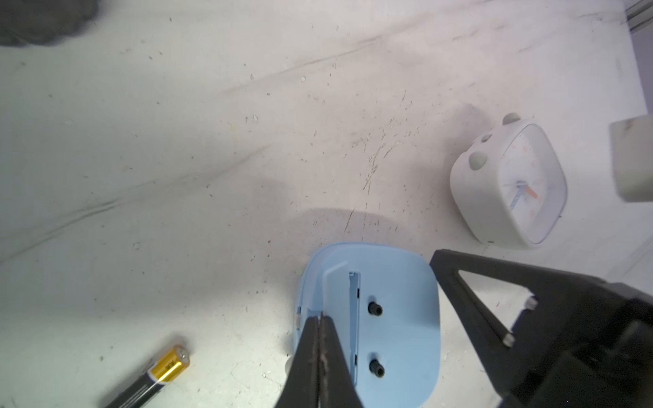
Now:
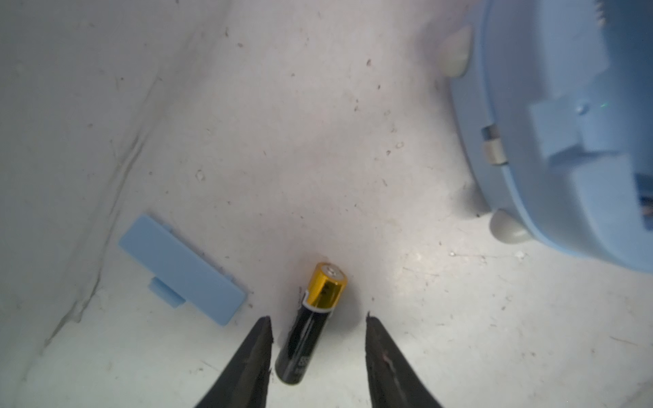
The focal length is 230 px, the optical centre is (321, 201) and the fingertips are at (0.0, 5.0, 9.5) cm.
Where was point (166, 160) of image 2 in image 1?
[120, 225]
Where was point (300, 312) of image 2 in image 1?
[140, 378]
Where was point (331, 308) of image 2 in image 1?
[167, 383]
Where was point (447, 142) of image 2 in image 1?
[288, 303]
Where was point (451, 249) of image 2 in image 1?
[265, 371]
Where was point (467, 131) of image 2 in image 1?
[296, 303]
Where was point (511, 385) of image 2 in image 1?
out of view
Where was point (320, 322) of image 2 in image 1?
[151, 391]
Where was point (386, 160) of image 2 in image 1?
[253, 296]
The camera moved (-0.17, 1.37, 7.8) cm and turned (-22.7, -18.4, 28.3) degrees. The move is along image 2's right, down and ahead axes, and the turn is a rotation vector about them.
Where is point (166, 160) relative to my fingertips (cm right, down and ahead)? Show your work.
In image 1: (120, 225)
Lens distortion: small
Corrected for the turn = (120, 225) rotated by (22.7, 18.4, -28.3) degrees = (233, 199)
Parallax in x = 233 − 166 = 67 px
Pixels from centre = 233 − 321 = -88 px
Depth = (focal length × move right − pixels from centre × move ahead) / parallax = (230 × (-0.17) − (-88) × 7.8) / 67 = (-39.1 − (-686.4)) / 67 = 647.3 / 67 = 9.7 cm
Right of the camera = (x − centre x) × depth / focal length = (166 − 321) × 9.7 / 230 = -6.5 cm
Down from the camera = (y − centre y) × depth / focal length = (160 − 201) × 9.7 / 230 = -1.7 cm
Offset = (right, down, depth) − fingertips = (-6.5, -1.7, 9.7) − (0.0, 5.0, 9.5) = (-6.5, -6.7, 0.2) cm
Between the fingers? no
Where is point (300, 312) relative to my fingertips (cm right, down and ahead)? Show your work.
In image 1: (140, 378)
Lens distortion: small
Corrected for the turn = (140, 378) rotated by (22.7, 18.4, -28.3) degrees = (311, 281)
Parallax in y = 281 − 312 = -31 px
Pixels from centre = 281 − 201 = 80 px
Depth = (focal length × move down − pixels from centre × move ahead) / parallax = (230 × 1.37 − 80 × 7.8) / (-31) = (315.1 − 624) / (-31) = -308.9 / (-31) = 10.0 cm
Right of the camera ≈ -0.9 cm
Down from the camera ≈ 4.5 cm
Offset = (right, down, depth) − fingertips = (-0.9, 4.5, 10.0) − (0.0, 5.0, 9.5) = (-0.9, -0.5, 0.5) cm
Between the fingers? maybe
